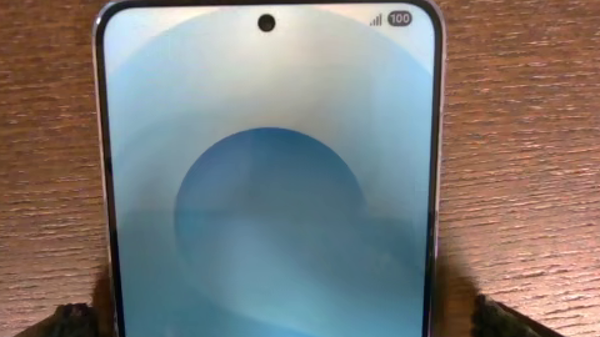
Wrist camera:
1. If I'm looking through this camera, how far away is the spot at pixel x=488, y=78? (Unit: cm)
9.3 cm from the camera.
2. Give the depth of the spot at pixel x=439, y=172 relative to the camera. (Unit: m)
Roughly 0.088 m from the viewpoint.
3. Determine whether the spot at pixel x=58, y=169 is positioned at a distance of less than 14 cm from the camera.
Yes
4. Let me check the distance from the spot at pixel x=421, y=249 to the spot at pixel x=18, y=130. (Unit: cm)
It's about 9.6 cm.
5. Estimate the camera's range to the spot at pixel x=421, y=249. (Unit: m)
It's about 0.089 m away.
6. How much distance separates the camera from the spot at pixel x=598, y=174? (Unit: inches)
Around 3.8 in.
